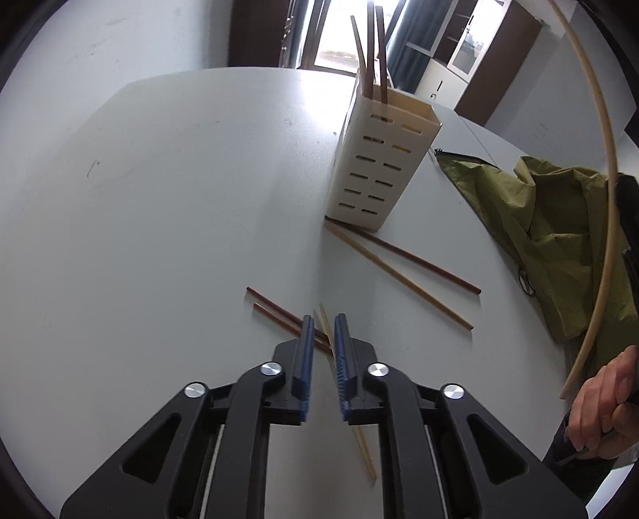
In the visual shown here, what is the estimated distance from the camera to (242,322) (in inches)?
9.07

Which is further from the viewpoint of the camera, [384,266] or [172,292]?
[384,266]

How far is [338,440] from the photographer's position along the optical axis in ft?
0.65

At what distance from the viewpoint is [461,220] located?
371 mm

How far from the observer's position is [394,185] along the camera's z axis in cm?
25.4

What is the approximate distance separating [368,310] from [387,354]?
0.05 m

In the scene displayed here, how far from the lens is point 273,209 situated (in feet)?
1.00

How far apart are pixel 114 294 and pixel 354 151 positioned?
0.31 meters

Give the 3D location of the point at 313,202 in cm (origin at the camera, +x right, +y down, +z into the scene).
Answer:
(-1.0, -8.7, 32.4)

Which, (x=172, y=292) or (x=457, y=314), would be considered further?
(x=457, y=314)

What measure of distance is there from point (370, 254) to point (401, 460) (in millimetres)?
267

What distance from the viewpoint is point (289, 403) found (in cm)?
6.5

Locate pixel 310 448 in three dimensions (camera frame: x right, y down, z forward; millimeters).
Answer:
(-10, 174, 188)

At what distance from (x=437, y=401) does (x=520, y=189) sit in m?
0.46

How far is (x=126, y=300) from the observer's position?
0.677 feet

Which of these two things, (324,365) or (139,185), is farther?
(139,185)

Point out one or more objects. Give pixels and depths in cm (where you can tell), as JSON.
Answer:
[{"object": "olive green cloth bag", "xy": [559, 239]}, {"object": "cream slotted utensil holder", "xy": [377, 159], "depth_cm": 23.2}, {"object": "white table", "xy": [160, 219], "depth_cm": 26.3}]

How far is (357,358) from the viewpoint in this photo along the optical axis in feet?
0.28
